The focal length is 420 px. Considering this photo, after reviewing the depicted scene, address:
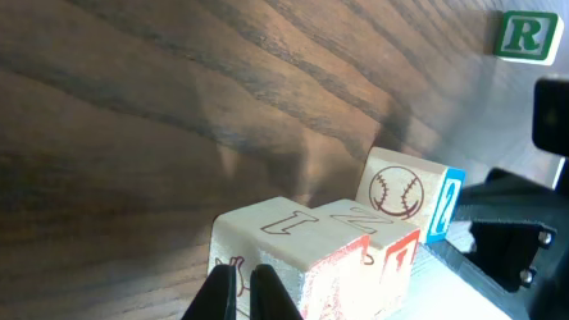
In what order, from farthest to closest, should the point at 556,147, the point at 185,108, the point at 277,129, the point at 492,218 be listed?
the point at 556,147 → the point at 492,218 → the point at 277,129 → the point at 185,108

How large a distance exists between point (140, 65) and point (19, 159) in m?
0.028

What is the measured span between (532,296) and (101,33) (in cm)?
22.6

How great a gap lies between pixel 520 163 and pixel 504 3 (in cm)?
30.1

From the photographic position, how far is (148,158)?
3.40 inches

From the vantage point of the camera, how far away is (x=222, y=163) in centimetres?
10.5

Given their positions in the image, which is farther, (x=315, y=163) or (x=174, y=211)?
(x=315, y=163)

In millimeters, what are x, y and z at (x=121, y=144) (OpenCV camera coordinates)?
(-33, -3, 80)

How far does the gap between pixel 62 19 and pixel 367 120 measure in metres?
0.122

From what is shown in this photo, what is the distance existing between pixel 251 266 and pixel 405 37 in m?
0.118

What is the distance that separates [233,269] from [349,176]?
0.086m

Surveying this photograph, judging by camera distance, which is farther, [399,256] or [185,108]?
[399,256]

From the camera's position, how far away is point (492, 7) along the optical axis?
0.259 metres

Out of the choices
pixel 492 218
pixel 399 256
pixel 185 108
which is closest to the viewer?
pixel 185 108

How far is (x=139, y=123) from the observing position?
3.23 inches

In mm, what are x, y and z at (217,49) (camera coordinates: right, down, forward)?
(-16, -25, 93)

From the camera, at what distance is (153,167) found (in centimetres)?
8.8

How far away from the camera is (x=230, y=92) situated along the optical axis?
0.101 m

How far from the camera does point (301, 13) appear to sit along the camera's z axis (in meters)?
0.114

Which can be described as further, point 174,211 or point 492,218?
point 492,218

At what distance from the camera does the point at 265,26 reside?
10.4 centimetres

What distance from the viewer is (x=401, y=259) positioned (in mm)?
144

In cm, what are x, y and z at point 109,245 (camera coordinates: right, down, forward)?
(-3.7, 1.8, 8.5)
